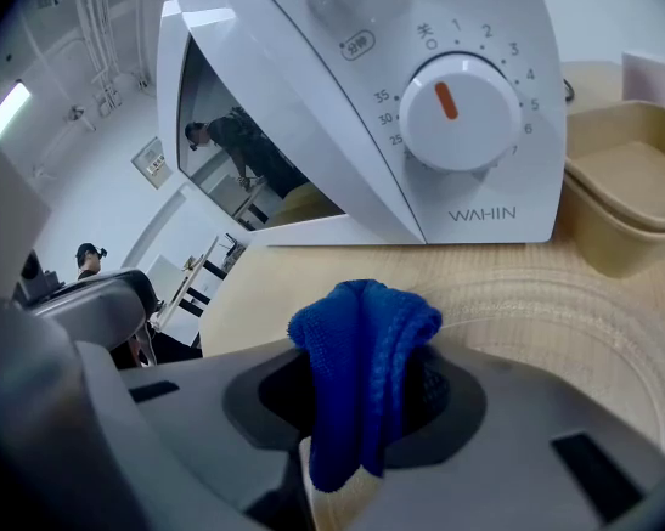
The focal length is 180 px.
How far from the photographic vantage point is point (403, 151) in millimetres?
70

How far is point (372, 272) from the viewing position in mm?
162

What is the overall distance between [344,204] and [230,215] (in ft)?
0.928

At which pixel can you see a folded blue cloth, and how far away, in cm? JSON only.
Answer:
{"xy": [360, 365], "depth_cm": 8.5}

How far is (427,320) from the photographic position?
0.083 meters

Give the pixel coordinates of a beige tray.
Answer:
[646,188]

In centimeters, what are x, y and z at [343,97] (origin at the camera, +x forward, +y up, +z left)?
(5.8, 6.9, -0.2)

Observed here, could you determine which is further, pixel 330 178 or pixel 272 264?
pixel 272 264

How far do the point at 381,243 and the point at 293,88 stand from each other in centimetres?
12.4

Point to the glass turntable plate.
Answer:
(578, 334)

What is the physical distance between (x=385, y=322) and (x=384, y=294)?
0.057 ft

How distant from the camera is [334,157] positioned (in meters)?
0.069

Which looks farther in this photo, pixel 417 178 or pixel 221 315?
pixel 221 315

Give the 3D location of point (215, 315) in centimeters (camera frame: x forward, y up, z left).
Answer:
(37.1, -11.0, 25.2)

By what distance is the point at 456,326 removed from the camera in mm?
93

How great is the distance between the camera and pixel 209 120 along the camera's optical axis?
0.364 feet

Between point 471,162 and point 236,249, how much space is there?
110.46 inches

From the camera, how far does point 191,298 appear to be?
1775 mm

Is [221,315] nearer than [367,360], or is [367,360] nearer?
[367,360]

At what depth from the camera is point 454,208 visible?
0.082 m
